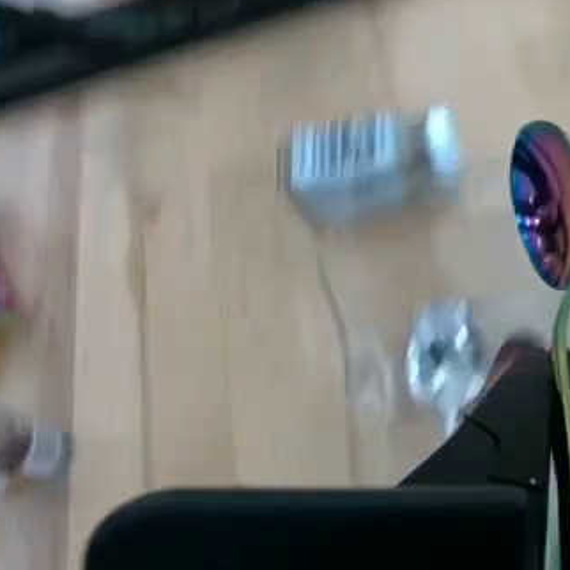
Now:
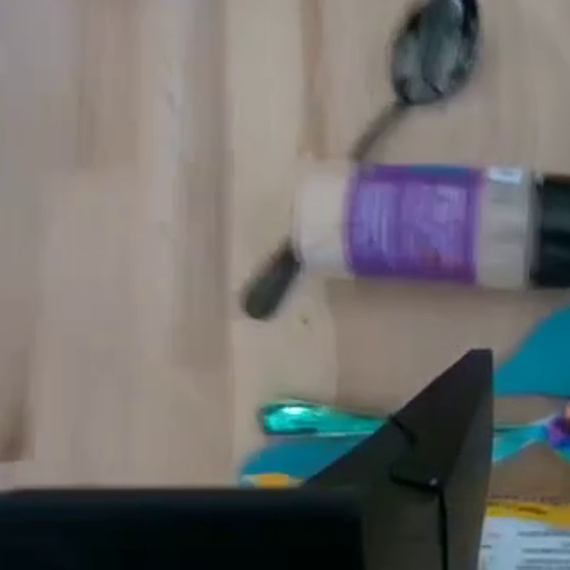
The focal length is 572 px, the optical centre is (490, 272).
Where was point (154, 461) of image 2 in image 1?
out of view
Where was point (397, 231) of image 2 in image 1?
out of view
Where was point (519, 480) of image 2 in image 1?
out of view
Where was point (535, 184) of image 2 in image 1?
out of view
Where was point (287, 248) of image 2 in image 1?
out of view
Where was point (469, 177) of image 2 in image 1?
out of view
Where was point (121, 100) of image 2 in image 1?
out of view
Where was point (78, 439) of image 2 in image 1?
out of view
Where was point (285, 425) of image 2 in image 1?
out of view
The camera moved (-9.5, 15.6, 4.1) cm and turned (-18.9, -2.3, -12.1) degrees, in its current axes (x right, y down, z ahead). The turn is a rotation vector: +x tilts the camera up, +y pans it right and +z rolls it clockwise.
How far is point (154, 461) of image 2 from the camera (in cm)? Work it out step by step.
Same point in image 1: out of view, so can't triangulate
Depth by eye ≈ 24.4 cm
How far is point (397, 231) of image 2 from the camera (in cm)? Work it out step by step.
Same point in image 1: out of view, so can't triangulate
Depth by eye ≈ 20.7 cm
